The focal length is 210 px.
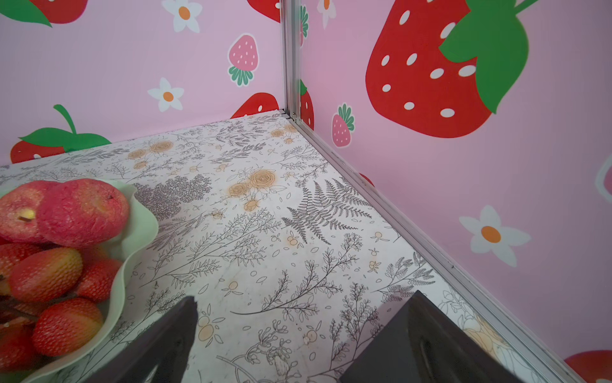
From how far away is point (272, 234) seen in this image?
26.8 centimetres

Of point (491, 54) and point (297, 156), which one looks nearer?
point (491, 54)

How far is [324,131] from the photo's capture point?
495mm

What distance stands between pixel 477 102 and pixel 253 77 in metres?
0.444

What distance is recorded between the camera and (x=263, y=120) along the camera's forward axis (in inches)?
19.42

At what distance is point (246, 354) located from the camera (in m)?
0.180

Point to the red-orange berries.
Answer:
(46, 271)

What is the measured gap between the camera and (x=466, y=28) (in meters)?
0.206

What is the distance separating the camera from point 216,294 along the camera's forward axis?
0.214 meters

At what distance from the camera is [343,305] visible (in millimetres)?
209

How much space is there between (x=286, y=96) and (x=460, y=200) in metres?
0.449

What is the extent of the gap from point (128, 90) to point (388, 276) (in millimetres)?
536

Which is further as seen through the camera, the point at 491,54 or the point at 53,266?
the point at 491,54

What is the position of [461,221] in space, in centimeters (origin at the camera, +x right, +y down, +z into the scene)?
(19.7, 4.1, 26.4)

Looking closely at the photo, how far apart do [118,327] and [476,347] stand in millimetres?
264

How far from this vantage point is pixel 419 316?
0.280 ft

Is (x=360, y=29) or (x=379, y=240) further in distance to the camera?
(x=360, y=29)

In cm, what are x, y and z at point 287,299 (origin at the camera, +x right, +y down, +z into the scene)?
(-1.4, 10.5, 21.2)
